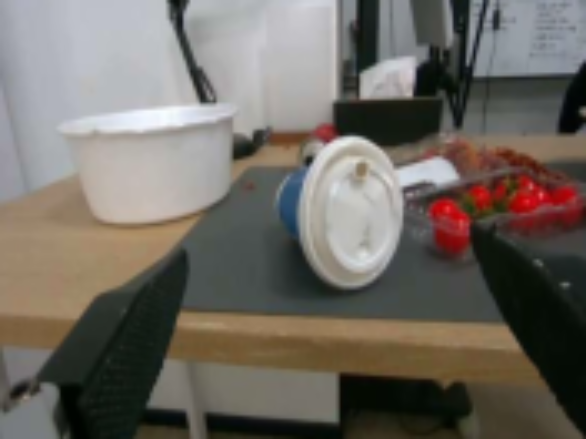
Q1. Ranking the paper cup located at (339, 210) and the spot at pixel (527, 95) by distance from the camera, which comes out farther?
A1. the spot at pixel (527, 95)

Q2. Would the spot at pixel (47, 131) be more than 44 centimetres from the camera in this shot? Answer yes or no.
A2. yes

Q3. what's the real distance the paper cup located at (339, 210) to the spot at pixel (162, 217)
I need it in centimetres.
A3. around 25.0 centimetres

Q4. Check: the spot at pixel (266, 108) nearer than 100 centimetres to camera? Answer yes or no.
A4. yes

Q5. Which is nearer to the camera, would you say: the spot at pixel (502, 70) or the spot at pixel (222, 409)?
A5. the spot at pixel (222, 409)

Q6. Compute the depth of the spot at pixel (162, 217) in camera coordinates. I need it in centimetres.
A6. around 41.0 centimetres

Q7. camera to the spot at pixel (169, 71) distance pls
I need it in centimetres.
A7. around 86.3 centimetres

